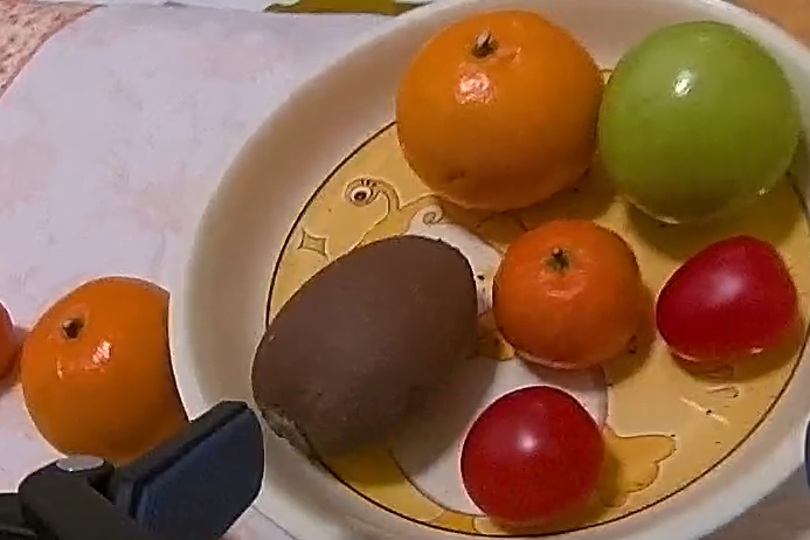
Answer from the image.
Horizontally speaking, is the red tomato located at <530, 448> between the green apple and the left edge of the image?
Yes.
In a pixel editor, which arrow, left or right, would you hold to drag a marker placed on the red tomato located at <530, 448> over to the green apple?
Right.
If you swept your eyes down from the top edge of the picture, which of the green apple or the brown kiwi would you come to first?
The green apple.
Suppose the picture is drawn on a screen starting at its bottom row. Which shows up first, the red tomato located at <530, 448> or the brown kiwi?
The red tomato.
